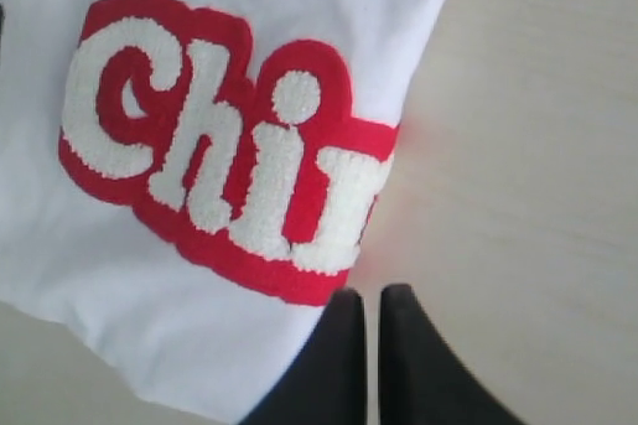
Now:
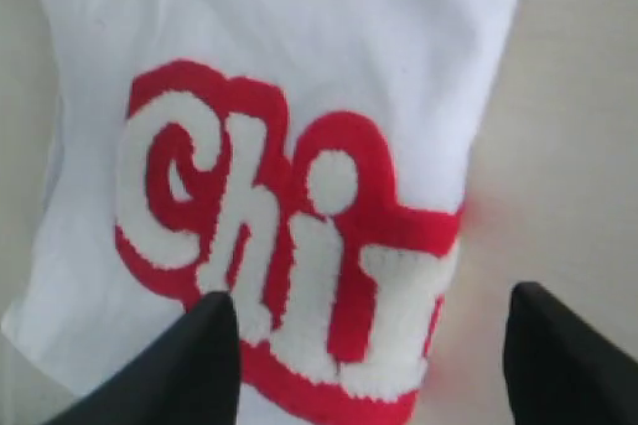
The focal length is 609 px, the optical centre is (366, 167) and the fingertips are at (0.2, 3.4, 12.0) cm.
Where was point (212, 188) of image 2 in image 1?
[170, 106]
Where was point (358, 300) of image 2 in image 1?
[313, 192]
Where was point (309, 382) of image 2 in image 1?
[263, 259]
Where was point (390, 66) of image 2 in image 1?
[354, 4]
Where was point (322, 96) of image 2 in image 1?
[289, 26]
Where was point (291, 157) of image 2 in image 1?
[255, 78]
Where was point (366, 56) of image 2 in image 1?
out of view
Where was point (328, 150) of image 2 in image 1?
[293, 71]
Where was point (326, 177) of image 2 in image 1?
[291, 93]
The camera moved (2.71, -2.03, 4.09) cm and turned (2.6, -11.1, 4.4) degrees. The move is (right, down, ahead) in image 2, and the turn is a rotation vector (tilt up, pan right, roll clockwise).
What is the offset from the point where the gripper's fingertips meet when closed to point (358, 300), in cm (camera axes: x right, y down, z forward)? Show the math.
In image 1: (313, 192)
Lens distortion: small
Without the rotation = (313, 192) rotated by (-2.6, 11.1, -4.4) degrees = (434, 219)
Disparity in y = 219 - 300 = -81 px
Pixels from centre = 219 - 167 = 52 px
Depth = (focal length * move down - pixels from centre * move ahead) / disparity = (609 * (-2.03) - 52 * 4.09) / (-81) = (-1236.27 - 212.68) / (-81) = -1448.95 / (-81) = 17.9 cm
Right of the camera = (x - centre x) * depth / focal length = (358 - 366) * 17.9 / 609 = -0.2 cm
Down from the camera = (y - centre y) * depth / focal length = (300 - 167) * 17.9 / 609 = 3.9 cm
Offset = (right, down, depth) - fingertips = (-0.2, 3.9, 17.9) - (0.2, 3.4, 12.0) = (-0.4, 0.5, 5.9) cm
Between the fingers? no
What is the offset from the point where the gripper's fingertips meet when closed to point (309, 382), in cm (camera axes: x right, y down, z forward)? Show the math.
In image 1: (263, 259)
Lens distortion: small
Without the rotation = (263, 259) rotated by (-2.6, 11.1, -4.4) degrees = (390, 289)
Disparity in y = 289 - 382 = -93 px
Pixels from centre = 289 - 167 = 122 px
Depth = (focal length * move down - pixels from centre * move ahead) / disparity = (609 * (-2.03) - 122 * 4.09) / (-93) = (-1236.27 - 498.98) / (-93) = -1735.25 / (-93) = 18.7 cm
Right of the camera = (x - centre x) * depth / focal length = (309 - 366) * 18.7 / 609 = -1.8 cm
Down from the camera = (y - centre y) * depth / focal length = (382 - 167) * 18.7 / 609 = 6.6 cm
Offset = (right, down, depth) - fingertips = (-1.8, 6.6, 18.7) - (0.2, 3.4, 12.0) = (-2.0, 3.2, 6.7) cm
Between the fingers? no
